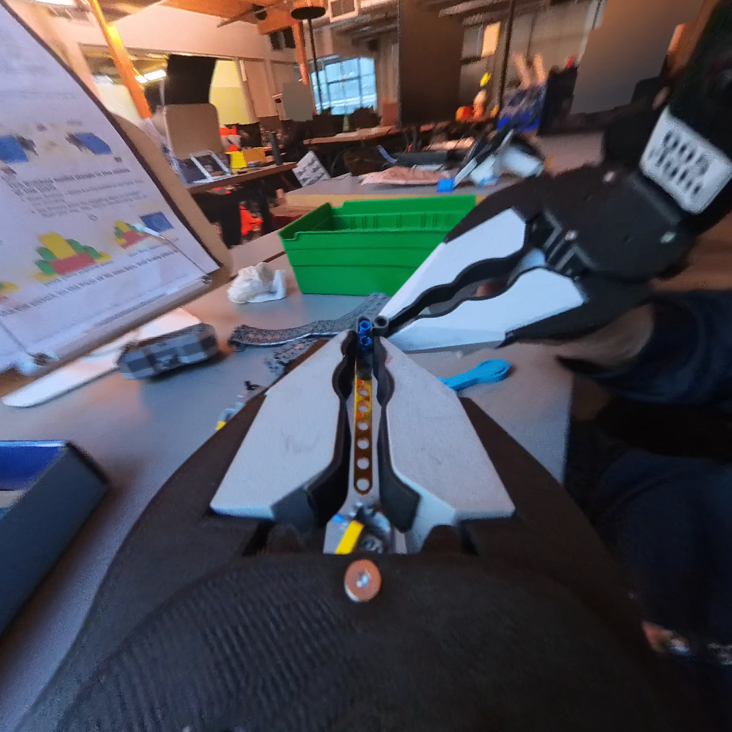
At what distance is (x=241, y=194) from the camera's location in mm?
1975

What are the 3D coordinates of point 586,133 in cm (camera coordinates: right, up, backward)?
(99.0, 104.4, -138.0)

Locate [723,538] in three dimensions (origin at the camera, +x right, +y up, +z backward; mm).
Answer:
(193, -93, -165)

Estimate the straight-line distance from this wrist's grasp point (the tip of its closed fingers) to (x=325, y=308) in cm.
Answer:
33.7

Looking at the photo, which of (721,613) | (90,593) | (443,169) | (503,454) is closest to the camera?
(503,454)

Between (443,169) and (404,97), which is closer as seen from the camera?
(443,169)

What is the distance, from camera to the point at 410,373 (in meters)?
0.105

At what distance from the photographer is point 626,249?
14.7 cm

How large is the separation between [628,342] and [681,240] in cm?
6.3

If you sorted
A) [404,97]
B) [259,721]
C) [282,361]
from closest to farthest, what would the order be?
[259,721] → [282,361] → [404,97]

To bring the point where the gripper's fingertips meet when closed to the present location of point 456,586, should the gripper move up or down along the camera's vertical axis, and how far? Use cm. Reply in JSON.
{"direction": "down", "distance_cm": 5.0}

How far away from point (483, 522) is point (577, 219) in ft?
0.534

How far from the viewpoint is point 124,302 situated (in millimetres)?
350

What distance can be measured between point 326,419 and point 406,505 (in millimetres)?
31

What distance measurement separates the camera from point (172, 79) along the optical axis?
1439mm

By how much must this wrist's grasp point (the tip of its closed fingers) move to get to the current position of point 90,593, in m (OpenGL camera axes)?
(-0.176, -0.160, -0.044)

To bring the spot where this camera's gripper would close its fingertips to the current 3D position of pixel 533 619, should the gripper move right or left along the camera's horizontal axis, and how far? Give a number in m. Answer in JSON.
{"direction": "right", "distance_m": 0.025}

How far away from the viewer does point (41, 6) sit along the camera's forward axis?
4546 millimetres

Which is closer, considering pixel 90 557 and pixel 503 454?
pixel 503 454

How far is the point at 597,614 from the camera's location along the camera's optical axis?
4.9 centimetres

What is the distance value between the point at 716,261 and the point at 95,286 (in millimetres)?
2935

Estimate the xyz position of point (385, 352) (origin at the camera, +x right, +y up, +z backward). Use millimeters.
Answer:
(7, 5, -116)

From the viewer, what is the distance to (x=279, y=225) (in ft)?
8.549

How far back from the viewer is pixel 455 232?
0.166 m

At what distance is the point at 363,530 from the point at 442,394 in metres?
0.153

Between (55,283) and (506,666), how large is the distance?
1.468 feet
